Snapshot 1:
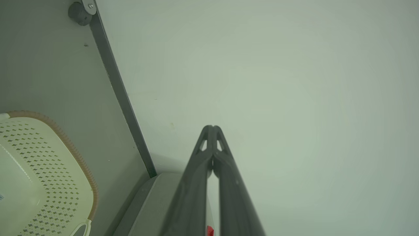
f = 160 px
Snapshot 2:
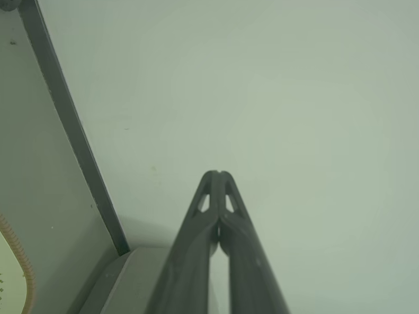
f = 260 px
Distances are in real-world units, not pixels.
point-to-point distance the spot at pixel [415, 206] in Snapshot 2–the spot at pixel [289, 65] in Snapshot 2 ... 497 mm
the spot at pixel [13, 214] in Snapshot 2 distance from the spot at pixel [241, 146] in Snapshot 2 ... 532 mm
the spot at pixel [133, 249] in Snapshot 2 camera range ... 877 mm
